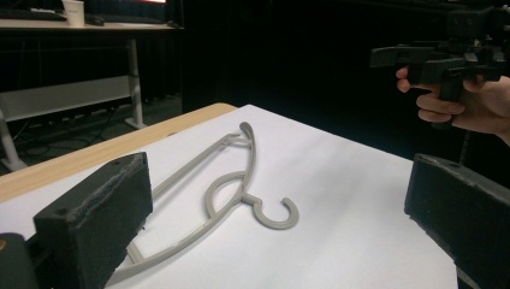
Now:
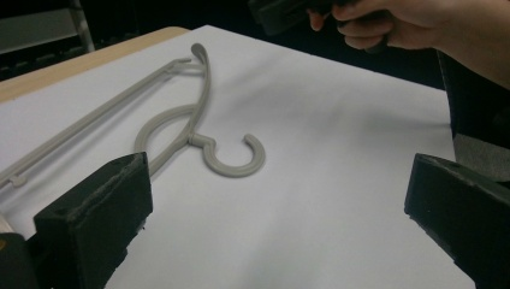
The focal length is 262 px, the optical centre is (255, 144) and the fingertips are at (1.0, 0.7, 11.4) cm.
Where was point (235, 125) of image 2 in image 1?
[275, 190]
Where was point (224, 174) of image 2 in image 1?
[268, 226]
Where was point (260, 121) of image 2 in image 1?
[295, 188]
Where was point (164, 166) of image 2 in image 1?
[224, 217]
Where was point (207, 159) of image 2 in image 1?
[256, 214]
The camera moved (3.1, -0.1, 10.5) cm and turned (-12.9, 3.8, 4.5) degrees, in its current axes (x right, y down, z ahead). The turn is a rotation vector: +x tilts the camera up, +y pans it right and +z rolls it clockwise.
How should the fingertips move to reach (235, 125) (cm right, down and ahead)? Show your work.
In image 1: (275, 190)
Lens distortion: small
Corrected for the turn = (275, 190) rotated by (12.9, -3.8, -4.5) degrees = (259, 130)
Parallax in x = 259 - 235 = 24 px
Pixels from centre = 259 - 255 = 4 px
Depth = (focal length × move right - pixels from centre × move ahead) / parallax = (262 × 3.1 - 4 × 10.5) / 24 = (812.2 - 42) / 24 = 770.2 / 24 = 32.1 cm
Right of the camera = (x - centre x) × depth / focal length = (235 - 255) × 32.1 / 262 = -2.5 cm
Down from the camera = (y - centre y) × depth / focal length = (125 - 144) × 32.1 / 262 = -2.3 cm
Offset = (right, down, depth) - fingertips = (-2.5, -2.3, 32.1) - (1.0, 0.7, 11.4) = (-3.5, -3.0, 20.7) cm
Would closing now pinch that exact spot? no
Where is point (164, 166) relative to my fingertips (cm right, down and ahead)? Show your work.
In image 1: (224, 217)
Lens distortion: small
Corrected for the turn = (224, 217) rotated by (12.9, -3.8, -4.5) degrees = (211, 159)
Parallax in x = 211 - 164 = 47 px
Pixels from centre = 211 - 255 = -44 px
Depth = (focal length × move right - pixels from centre × move ahead) / parallax = (262 × 3.1 - (-44) × 10.5) / 47 = (812.2 - (-462)) / 47 = 1274.2 / 47 = 27.1 cm
Right of the camera = (x - centre x) × depth / focal length = (164 - 255) × 27.1 / 262 = -9.4 cm
Down from the camera = (y - centre y) × depth / focal length = (166 - 144) × 27.1 / 262 = 2.3 cm
Offset = (right, down, depth) - fingertips = (-9.4, 2.3, 27.1) - (1.0, 0.7, 11.4) = (-10.4, 1.6, 15.7) cm
Would closing now pinch that exact spot? no
